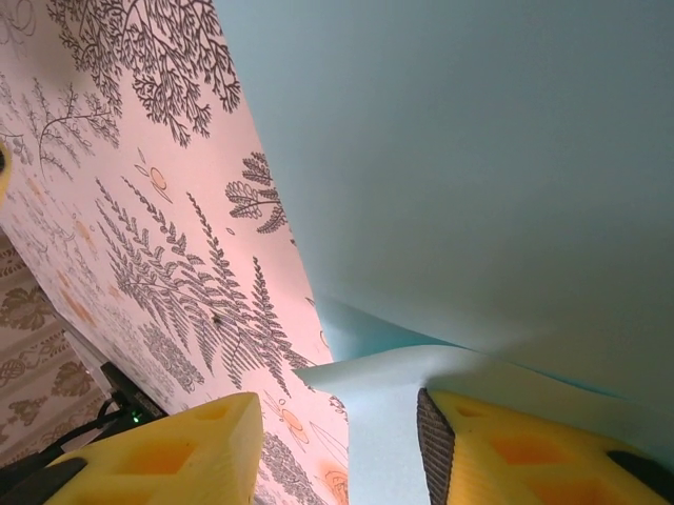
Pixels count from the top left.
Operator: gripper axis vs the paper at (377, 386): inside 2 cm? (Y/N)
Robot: Y.
